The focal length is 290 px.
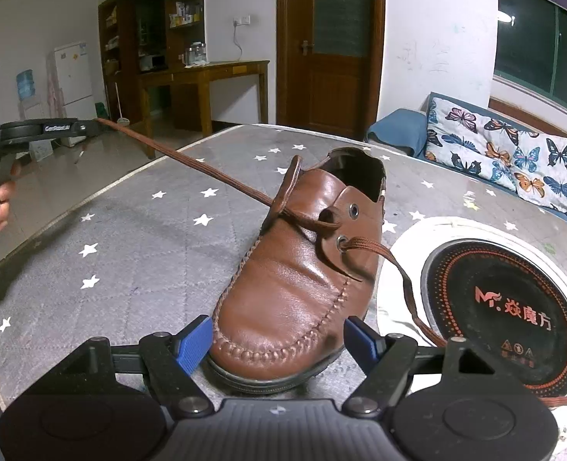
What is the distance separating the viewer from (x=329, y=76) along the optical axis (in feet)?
7.221

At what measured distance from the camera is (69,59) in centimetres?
240.5

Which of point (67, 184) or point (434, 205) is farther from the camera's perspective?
point (67, 184)

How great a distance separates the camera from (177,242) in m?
0.299

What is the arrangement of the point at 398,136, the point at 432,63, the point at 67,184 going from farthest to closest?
the point at 67,184, the point at 432,63, the point at 398,136

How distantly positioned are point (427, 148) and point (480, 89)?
0.690 meters

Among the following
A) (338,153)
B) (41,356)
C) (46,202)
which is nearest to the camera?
(41,356)

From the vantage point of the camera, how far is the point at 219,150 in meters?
0.533

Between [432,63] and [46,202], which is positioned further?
[46,202]

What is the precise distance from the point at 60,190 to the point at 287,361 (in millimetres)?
2791

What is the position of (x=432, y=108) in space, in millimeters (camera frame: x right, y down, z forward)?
(947, -789, 1533)

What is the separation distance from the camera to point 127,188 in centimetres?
41.4

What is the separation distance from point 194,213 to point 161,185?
11.4 centimetres

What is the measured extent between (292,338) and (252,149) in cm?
43.7

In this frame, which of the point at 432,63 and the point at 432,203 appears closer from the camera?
the point at 432,203

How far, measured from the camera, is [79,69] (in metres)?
2.622

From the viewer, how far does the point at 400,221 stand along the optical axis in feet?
1.118

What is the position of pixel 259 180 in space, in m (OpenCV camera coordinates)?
(-0.036, -0.074, 0.421)

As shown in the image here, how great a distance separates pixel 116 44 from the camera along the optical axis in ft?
9.700

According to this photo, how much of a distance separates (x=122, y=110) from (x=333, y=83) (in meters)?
3.199

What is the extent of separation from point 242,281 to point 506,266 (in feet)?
1.049

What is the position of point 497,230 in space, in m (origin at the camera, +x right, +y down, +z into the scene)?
(0.315, -0.007, 0.336)

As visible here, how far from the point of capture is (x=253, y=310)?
0.172 m
